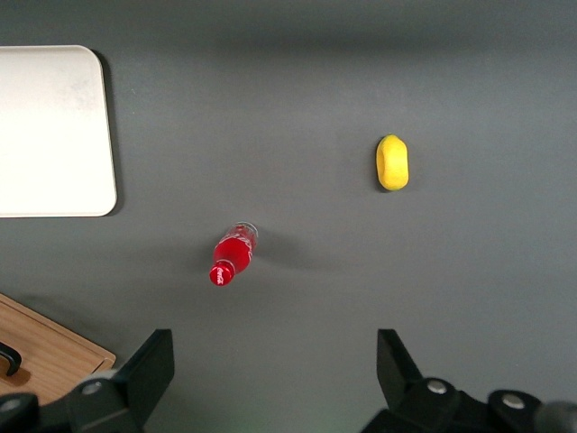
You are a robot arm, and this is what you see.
what depth is the spot at column 49, row 354 at Answer: 0.571 m
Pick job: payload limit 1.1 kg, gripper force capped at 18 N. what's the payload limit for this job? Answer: 1.1 kg
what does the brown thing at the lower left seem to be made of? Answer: It seems to be made of wood.
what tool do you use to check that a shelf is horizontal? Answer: A spirit level
Work out how far the yellow lemon at column 392, row 163 is from the camera's viewpoint. Answer: 0.528 m
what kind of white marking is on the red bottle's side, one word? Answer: Lettering
What's the camera depth reading for pixel column 124, row 58? Answer: 0.546 m
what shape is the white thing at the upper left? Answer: It looks like a flat rectangle with rounded corners.
